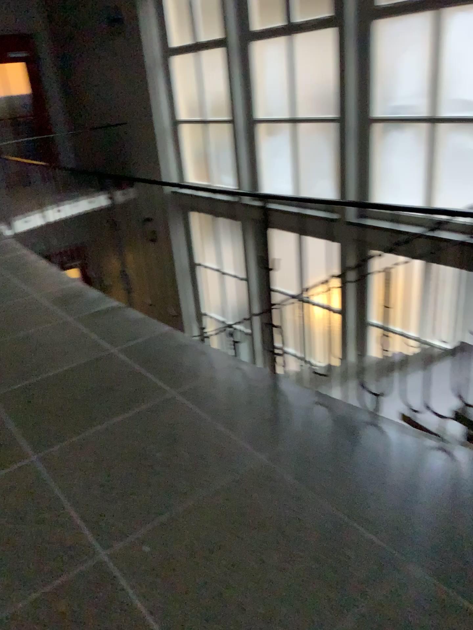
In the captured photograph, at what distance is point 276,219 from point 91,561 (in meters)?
1.53

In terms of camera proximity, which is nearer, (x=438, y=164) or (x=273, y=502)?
(x=273, y=502)

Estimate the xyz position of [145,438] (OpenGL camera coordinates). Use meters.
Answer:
(-0.38, -0.55, -2.24)

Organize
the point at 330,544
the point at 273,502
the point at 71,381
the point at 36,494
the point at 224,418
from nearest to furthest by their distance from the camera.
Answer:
the point at 330,544 → the point at 273,502 → the point at 36,494 → the point at 224,418 → the point at 71,381

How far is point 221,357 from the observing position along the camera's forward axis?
286cm

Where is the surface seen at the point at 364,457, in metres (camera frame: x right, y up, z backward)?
(0.49, -0.57, -2.01)

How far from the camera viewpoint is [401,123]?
445 cm

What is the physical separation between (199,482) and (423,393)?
4.12 ft

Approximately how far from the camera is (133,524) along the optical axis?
5.88 feet

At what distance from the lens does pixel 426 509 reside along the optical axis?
1.75m

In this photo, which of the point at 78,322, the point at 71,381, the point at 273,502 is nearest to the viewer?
the point at 273,502

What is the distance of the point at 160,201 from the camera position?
296 centimetres

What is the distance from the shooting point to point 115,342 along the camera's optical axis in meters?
3.13

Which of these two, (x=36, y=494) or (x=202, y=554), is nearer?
(x=202, y=554)

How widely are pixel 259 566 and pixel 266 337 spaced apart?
119 cm

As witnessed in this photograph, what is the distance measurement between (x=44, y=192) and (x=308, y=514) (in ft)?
11.1

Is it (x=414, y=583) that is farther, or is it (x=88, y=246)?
(x=88, y=246)

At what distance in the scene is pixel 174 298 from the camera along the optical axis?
3.11m

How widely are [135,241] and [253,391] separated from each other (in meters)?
1.38

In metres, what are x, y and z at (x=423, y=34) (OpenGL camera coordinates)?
(1.48, 2.15, -4.12)

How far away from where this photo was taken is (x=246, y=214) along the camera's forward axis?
2439 mm

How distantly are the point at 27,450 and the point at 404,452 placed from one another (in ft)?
5.04

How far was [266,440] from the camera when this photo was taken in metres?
2.16
